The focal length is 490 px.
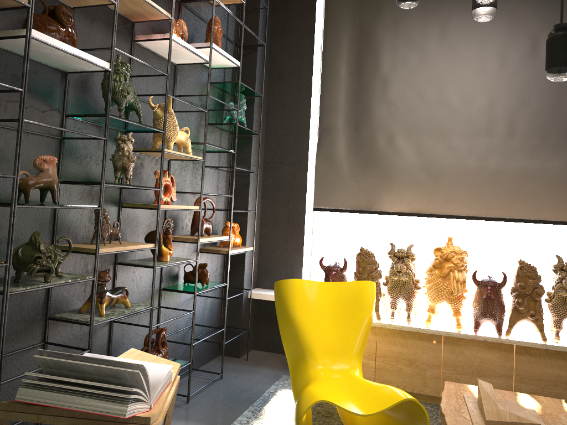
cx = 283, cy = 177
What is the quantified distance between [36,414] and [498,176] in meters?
3.51

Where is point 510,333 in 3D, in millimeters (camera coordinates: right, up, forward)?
(1518, -1045, 3271)

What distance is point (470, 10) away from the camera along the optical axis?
4.10m

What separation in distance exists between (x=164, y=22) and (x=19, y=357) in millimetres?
2183

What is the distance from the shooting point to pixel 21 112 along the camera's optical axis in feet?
6.24

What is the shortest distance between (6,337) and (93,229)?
27.3 inches

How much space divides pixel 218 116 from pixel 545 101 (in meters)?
2.62

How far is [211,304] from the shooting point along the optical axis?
4.08 meters

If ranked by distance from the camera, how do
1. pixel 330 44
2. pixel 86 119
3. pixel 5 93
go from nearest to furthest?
pixel 5 93 < pixel 86 119 < pixel 330 44

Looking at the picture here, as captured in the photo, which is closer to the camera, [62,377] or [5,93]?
[62,377]

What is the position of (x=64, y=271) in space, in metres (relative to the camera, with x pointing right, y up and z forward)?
(-1.12, -0.49, 2.51)

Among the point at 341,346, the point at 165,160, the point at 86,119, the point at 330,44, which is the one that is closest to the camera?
the point at 86,119

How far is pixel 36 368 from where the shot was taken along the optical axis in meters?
1.72

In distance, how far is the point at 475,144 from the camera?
401cm

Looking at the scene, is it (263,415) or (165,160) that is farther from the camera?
(165,160)

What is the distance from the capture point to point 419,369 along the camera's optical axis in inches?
135

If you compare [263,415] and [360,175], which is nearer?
[263,415]

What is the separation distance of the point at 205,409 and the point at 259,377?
2.32 ft

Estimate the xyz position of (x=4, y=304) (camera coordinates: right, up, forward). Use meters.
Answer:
(-1.06, -0.48, 1.86)

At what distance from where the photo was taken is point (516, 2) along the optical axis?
3.99m

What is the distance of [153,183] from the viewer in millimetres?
3227

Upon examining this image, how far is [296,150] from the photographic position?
4500 mm

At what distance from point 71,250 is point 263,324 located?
8.17ft
